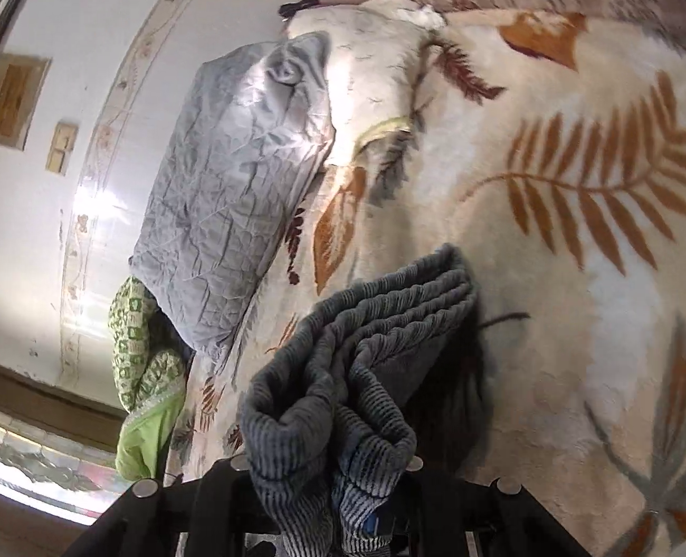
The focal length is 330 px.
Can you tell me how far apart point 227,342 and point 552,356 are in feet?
1.974

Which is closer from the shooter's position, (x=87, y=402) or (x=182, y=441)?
(x=182, y=441)

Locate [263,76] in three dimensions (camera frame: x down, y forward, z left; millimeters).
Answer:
(-302, 402, 111)

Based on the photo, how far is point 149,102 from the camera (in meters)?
0.717

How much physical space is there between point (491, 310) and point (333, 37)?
43.6cm

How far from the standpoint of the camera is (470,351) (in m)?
0.184

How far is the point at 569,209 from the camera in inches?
6.08

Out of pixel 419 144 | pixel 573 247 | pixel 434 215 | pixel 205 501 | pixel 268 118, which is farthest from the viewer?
pixel 268 118

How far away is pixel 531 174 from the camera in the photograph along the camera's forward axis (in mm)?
184

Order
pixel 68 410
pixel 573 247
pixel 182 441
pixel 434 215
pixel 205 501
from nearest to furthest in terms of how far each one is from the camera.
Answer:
pixel 205 501, pixel 573 247, pixel 434 215, pixel 182 441, pixel 68 410

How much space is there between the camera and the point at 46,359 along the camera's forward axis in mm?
995

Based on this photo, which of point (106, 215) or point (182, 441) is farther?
point (106, 215)

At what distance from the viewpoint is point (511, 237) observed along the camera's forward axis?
0.187 metres

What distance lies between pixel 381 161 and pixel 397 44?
17.0 centimetres

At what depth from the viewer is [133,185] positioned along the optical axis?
2.710 feet

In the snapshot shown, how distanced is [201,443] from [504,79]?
0.759 metres

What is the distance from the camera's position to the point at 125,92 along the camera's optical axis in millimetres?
674

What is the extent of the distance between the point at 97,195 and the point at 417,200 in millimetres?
1007

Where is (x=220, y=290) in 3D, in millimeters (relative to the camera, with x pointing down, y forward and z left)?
(20, 557, 220)

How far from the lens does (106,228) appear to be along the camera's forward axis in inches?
33.80

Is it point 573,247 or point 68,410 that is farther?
point 68,410

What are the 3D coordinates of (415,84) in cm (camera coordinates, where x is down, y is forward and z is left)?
(-25.0, 35.3, -9.5)

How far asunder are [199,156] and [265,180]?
0.180 m
